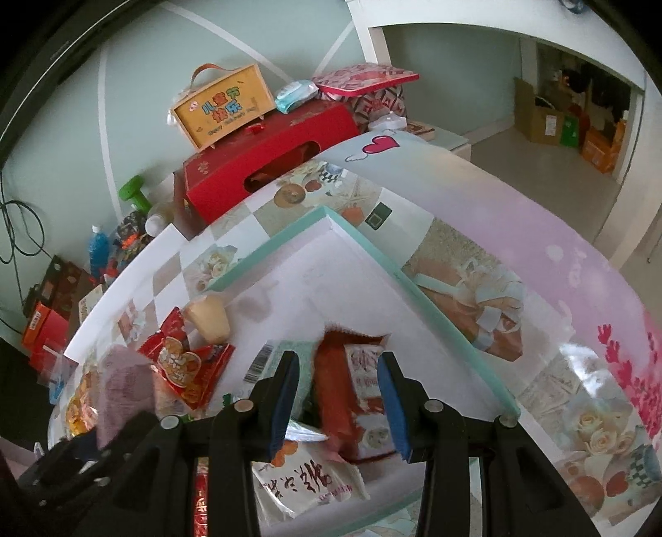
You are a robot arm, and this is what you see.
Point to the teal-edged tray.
(415,292)

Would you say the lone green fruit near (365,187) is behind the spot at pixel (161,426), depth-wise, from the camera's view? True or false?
I can't answer that: there isn't a lone green fruit in the photo.

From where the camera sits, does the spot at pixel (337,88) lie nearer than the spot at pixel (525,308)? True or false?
false

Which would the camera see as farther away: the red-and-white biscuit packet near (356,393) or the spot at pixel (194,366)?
the spot at pixel (194,366)

